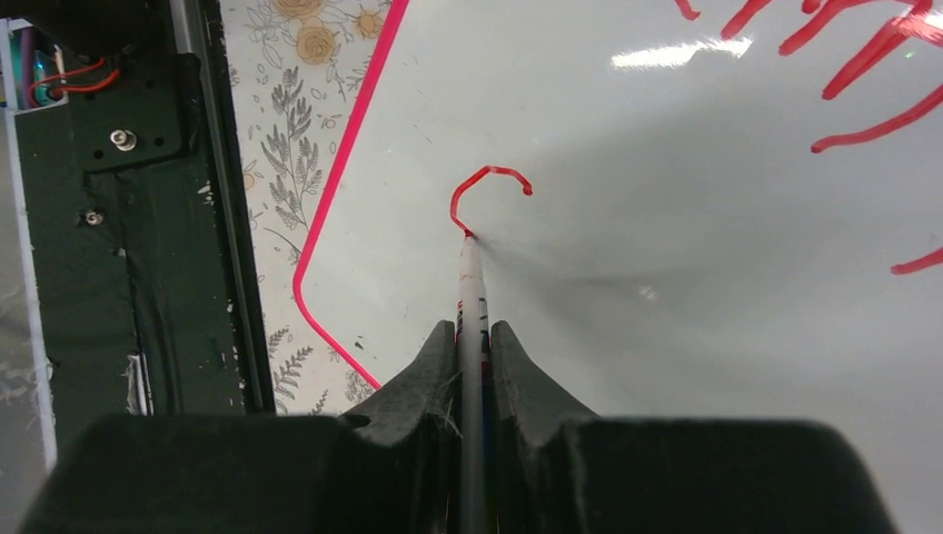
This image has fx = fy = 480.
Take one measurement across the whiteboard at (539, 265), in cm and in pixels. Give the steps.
Physical span: about 24.4 cm
Opposite edges: (299, 265), (892, 265)
Span in the image = 892 - 299 = 593 px
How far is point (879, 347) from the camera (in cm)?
14.0
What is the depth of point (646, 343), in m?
0.18
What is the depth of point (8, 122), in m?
0.32
